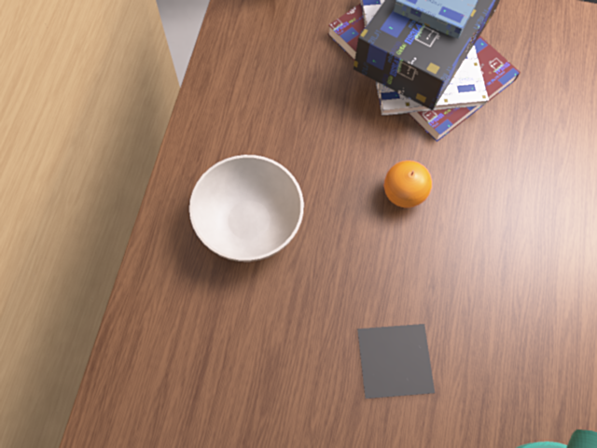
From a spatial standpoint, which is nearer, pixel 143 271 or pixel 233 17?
pixel 143 271

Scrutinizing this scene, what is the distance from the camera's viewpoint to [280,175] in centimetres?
80.7

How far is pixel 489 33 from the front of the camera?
93.5cm

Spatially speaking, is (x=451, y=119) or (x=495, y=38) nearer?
(x=451, y=119)

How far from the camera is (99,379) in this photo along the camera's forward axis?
0.749 metres

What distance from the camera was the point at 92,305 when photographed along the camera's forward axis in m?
1.206

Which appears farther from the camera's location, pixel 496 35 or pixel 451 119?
pixel 496 35

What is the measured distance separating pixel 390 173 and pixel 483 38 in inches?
11.34

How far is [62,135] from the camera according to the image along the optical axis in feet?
3.066

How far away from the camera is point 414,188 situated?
2.581 ft

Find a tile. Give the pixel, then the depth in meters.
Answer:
(395, 361), 0.759 meters

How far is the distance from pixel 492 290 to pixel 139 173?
0.792m

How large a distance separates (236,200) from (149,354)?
22.0 centimetres

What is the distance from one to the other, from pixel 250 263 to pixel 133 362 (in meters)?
0.183

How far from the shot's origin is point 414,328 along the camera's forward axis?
774 mm

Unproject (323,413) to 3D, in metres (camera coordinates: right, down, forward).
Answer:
(0.029, 0.219, 0.739)

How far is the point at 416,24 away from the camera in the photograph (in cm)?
81.2

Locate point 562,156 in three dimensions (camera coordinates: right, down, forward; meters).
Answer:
(0.358, -0.092, 0.864)
